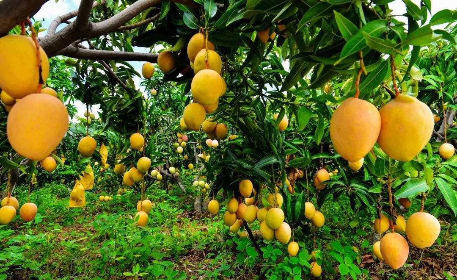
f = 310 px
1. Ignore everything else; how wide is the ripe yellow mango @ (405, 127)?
It measures about 9.3 cm.
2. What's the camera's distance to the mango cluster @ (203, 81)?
I'd estimate 75.4 cm.
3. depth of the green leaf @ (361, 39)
Its depth is about 52.7 cm.
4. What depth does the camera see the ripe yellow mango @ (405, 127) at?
Around 54.4 cm.
